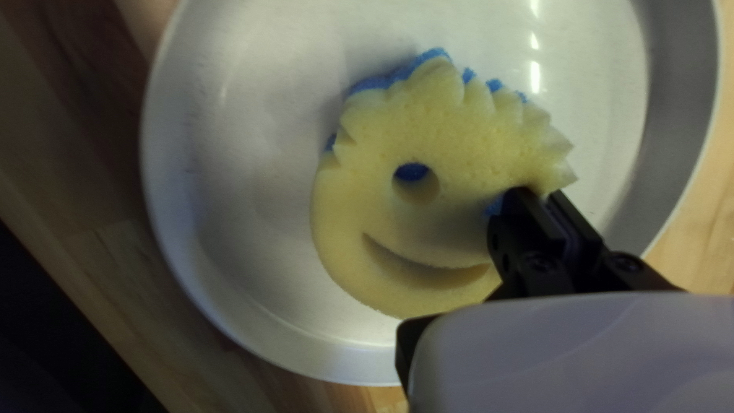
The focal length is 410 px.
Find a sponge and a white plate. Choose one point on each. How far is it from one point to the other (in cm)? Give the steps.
Sponge: pixel (436, 137), depth ≈ 13.8 cm
White plate: pixel (229, 229), depth ≈ 18.8 cm
Difference in the image plane ≈ 9.4 cm
Depth difference = 18.8 − 13.8 = 5.0 cm
Distance = √(difference in the image plane² + depth difference²) = √(9.4² + 5.0²) = 10.6 cm
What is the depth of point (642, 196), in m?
0.216
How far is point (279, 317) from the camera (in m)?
0.221
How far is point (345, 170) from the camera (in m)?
0.148
